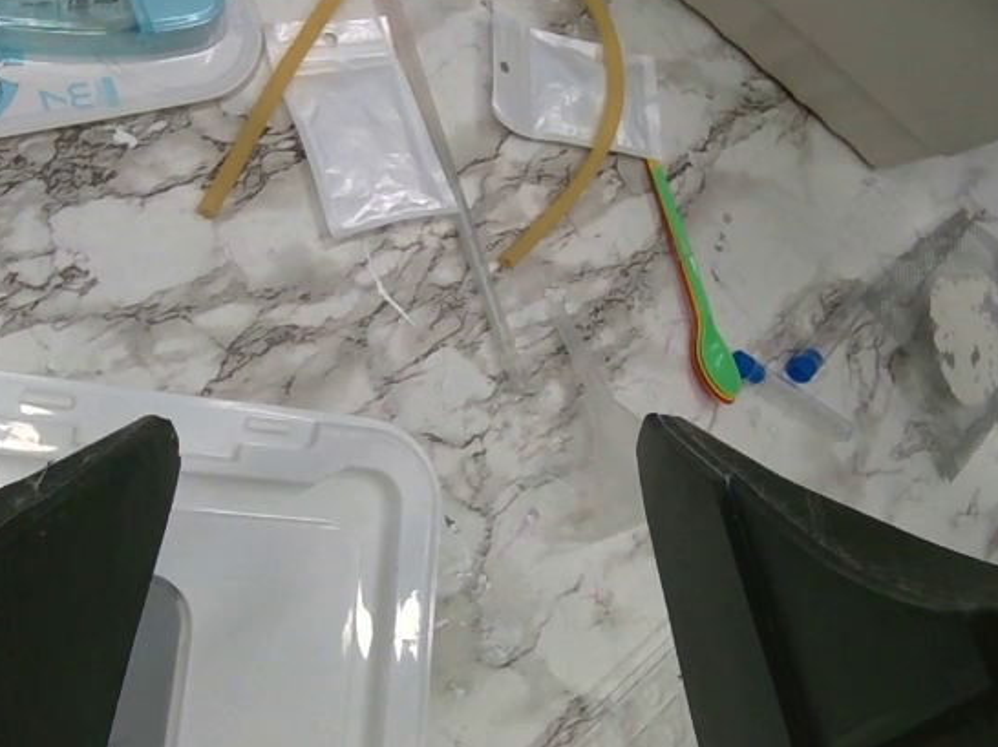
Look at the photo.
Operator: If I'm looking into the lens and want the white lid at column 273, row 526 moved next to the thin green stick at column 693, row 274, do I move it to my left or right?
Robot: left
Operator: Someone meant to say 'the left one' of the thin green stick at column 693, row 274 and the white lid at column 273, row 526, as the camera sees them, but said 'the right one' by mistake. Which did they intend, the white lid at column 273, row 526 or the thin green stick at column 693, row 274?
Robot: the white lid
